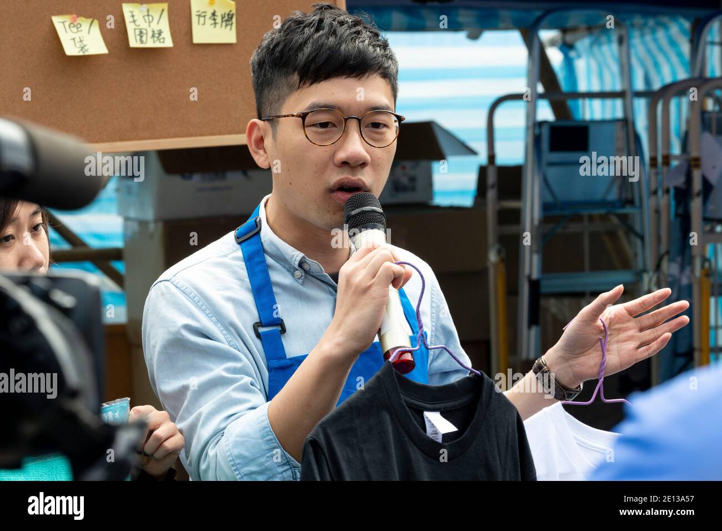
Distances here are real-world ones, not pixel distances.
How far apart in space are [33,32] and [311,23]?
69cm

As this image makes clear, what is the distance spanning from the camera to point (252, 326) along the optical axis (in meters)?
1.10

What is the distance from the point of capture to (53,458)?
1130mm

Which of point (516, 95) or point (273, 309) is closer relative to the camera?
point (273, 309)

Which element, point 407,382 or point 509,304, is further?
point 509,304

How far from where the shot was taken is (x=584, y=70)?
3.46 metres

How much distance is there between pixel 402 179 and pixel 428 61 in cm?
57

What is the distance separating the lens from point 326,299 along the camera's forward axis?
3.86 ft

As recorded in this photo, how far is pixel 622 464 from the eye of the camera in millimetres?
625

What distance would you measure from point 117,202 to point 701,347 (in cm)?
215

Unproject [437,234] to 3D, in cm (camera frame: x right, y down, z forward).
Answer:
(29, -12, 293)

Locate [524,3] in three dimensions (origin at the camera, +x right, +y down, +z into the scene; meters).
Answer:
(0.64, -1.03, 3.01)

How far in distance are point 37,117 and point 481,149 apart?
221 cm

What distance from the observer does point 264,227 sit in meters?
1.19

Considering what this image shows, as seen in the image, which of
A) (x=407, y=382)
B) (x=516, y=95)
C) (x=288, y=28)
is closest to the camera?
(x=407, y=382)

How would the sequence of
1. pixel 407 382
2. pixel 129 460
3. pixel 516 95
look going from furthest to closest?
pixel 516 95 > pixel 407 382 > pixel 129 460

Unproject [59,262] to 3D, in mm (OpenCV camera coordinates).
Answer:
(-1035, -11, 2639)

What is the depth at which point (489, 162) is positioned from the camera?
3115mm

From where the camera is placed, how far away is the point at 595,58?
135 inches

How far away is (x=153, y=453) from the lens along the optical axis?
1.20 m

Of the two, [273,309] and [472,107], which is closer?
[273,309]

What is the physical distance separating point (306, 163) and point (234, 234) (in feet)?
0.72

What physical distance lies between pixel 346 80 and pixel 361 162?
12cm
